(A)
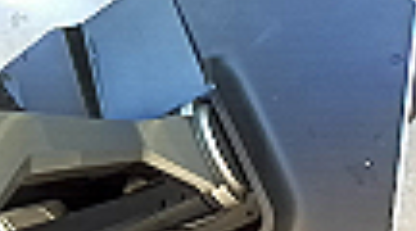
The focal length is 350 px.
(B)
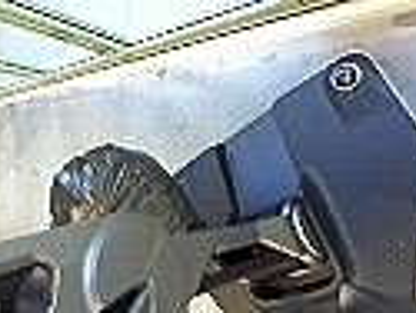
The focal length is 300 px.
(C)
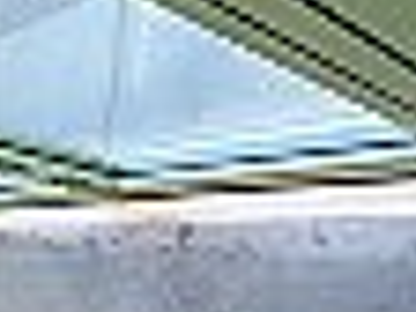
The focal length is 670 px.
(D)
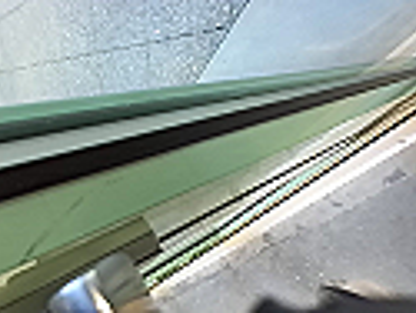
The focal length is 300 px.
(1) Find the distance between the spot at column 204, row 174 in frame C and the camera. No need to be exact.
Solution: 145 cm.
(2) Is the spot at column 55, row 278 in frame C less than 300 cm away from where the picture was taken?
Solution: Yes.
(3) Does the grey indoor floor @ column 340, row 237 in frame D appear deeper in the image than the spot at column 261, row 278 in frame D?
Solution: No.
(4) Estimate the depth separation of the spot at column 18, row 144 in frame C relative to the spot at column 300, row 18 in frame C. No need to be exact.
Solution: 70 cm.
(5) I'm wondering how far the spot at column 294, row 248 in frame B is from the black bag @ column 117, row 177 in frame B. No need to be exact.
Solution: 33 cm.
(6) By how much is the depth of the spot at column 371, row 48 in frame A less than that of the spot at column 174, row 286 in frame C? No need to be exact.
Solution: 118 cm.
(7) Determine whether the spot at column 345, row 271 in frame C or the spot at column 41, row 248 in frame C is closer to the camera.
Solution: The spot at column 345, row 271 in frame C.
